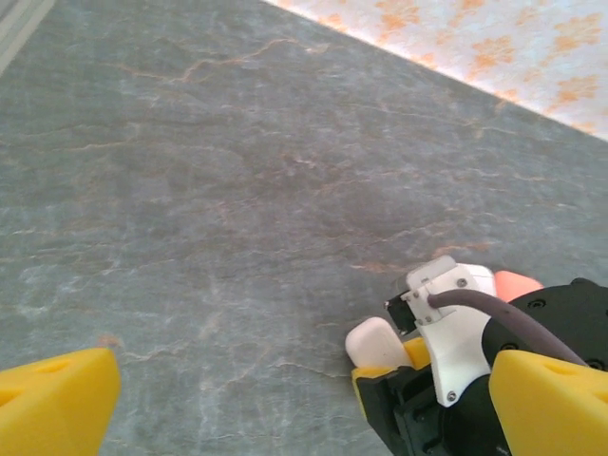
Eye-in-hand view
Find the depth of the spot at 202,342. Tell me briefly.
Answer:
The z-distance from the camera to the spot at 202,342 is 29.9cm.
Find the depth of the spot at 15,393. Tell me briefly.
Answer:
The z-distance from the camera to the spot at 15,393 is 7.2cm.
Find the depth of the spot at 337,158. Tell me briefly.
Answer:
The z-distance from the camera to the spot at 337,158 is 40.8cm.
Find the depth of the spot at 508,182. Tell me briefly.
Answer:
The z-distance from the camera to the spot at 508,182 is 47.0cm.
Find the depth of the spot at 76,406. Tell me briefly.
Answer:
The z-distance from the camera to the spot at 76,406 is 8.2cm.
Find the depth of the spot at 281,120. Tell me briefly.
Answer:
The z-distance from the camera to the spot at 281,120 is 40.6cm.
